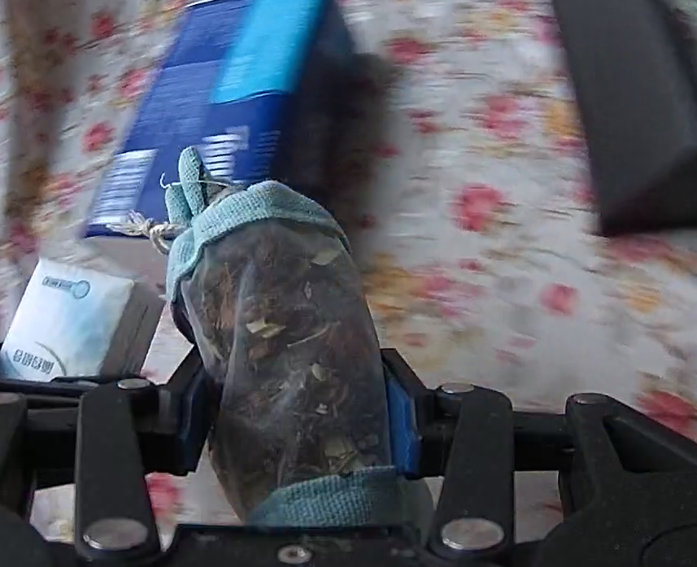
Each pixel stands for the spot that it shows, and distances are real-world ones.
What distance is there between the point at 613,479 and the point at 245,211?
0.093m

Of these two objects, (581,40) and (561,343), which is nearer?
(561,343)

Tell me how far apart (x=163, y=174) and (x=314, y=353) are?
16.6 cm

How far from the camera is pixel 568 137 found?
27.0cm

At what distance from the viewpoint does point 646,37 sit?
21.2 centimetres

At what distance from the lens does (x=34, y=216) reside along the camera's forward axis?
0.359 meters

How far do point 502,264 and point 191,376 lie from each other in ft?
0.546

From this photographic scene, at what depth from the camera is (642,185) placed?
0.704ft

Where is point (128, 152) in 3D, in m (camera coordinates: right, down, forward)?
(-0.105, -0.062, 0.274)

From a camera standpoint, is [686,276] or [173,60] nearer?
[686,276]

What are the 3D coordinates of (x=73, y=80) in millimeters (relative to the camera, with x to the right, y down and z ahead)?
(-203, -148, 399)

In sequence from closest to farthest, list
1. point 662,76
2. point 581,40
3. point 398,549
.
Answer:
point 398,549 < point 662,76 < point 581,40

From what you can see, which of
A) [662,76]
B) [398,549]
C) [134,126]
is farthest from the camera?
[134,126]

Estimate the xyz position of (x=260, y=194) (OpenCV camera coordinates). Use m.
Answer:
(-0.020, -0.020, 0.134)

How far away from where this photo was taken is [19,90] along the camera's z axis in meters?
0.366

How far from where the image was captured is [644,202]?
0.733 ft

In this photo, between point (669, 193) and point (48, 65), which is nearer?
point (669, 193)

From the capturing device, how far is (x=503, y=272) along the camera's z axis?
0.254m

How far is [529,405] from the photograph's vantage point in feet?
0.750

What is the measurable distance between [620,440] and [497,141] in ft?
0.697

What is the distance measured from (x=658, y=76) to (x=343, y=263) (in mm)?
158

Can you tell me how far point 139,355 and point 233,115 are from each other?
11.5 centimetres

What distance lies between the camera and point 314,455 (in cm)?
11.5
